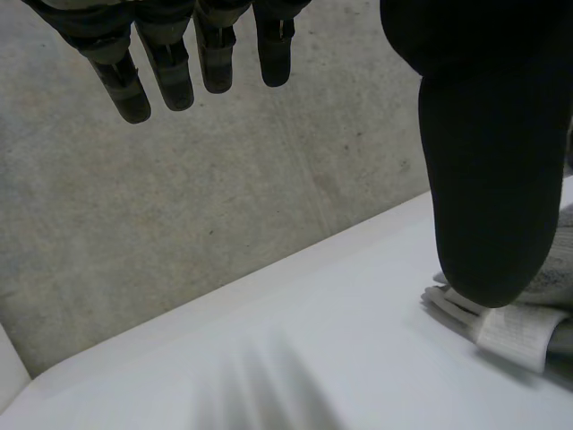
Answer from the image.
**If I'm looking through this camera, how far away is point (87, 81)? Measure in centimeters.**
57.7 cm.

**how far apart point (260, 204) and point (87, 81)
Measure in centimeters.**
35.7 cm.

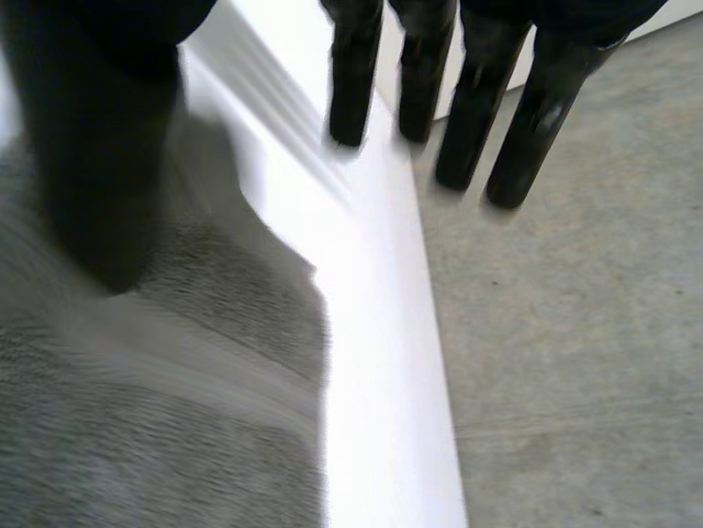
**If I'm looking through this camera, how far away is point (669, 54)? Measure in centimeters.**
68.1 cm.

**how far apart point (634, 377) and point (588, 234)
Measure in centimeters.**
20.6 cm.

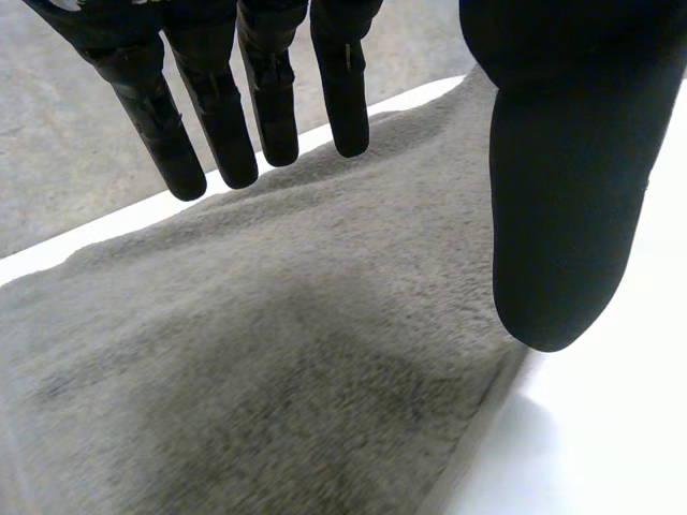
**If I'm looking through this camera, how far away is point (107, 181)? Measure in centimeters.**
62.0 cm.

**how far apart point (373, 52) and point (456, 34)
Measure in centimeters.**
27.9 cm.

